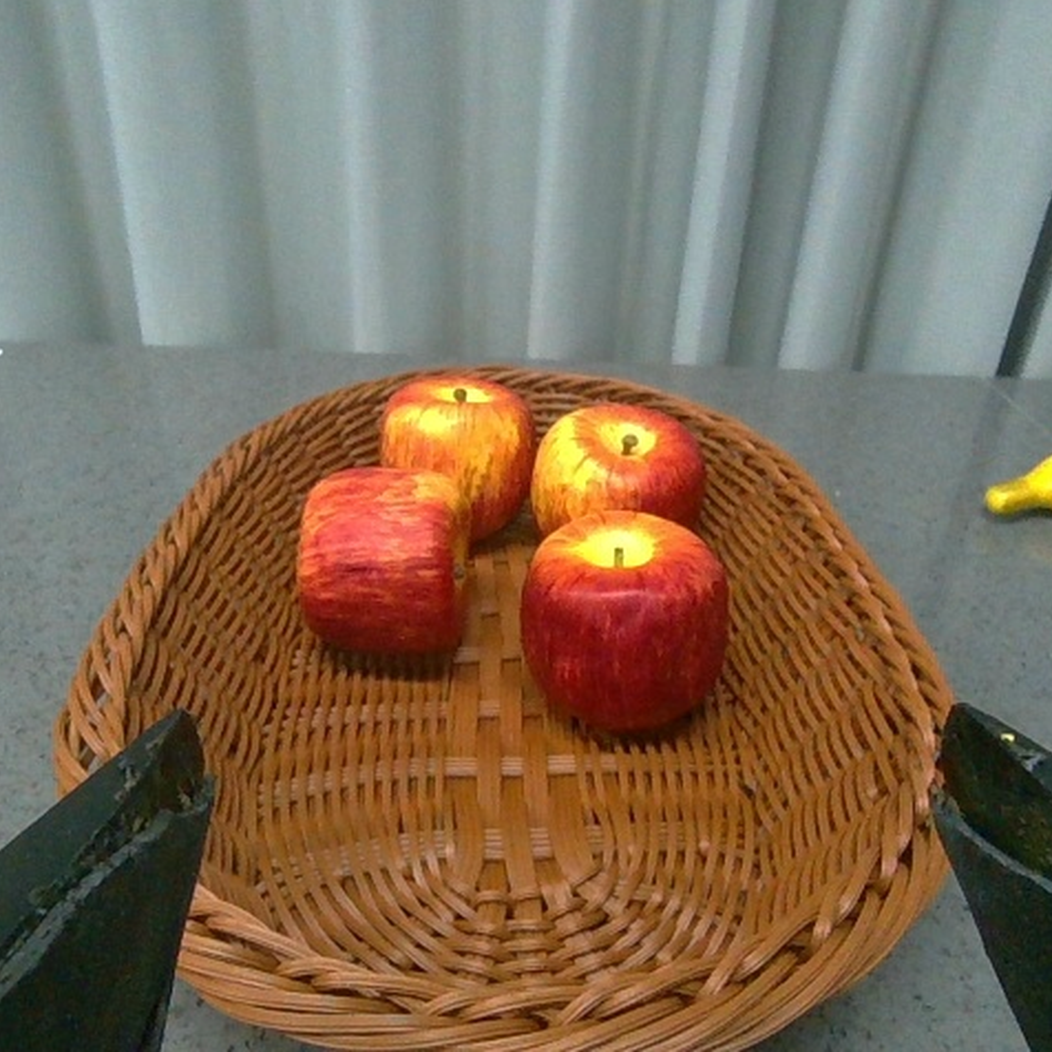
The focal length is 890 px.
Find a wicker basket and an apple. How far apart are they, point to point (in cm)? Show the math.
Wicker basket: at (445, 869), depth ≈ 25.0 cm
Apple: at (626, 588), depth ≈ 26.3 cm
Gap across the image ≈ 9.5 cm
Depth gap = 26.3 - 25.0 = 1.3 cm
Total distance = sqrt(gap across the image^2 + depth gap^2) = sqrt(9.5^2 + 1.3^2) = 9.6 cm
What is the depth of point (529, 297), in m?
0.668
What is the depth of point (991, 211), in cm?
59.8
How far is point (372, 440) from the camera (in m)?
0.421
